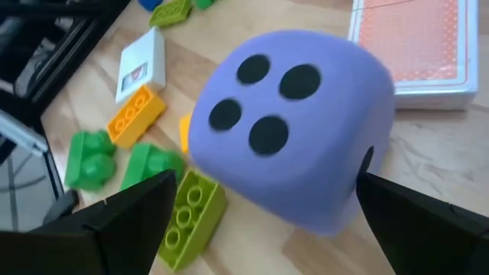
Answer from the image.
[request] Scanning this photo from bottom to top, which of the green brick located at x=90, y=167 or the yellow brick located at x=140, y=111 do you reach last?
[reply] the yellow brick
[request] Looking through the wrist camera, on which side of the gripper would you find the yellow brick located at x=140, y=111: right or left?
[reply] left
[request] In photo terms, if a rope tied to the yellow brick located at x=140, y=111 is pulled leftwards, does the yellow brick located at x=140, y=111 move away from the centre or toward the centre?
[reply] away from the centre
